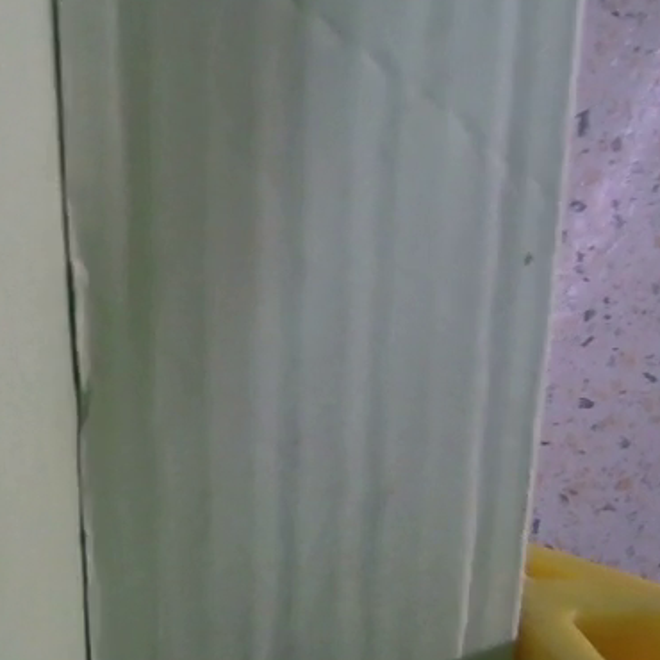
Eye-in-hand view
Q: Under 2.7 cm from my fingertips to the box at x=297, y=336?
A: No
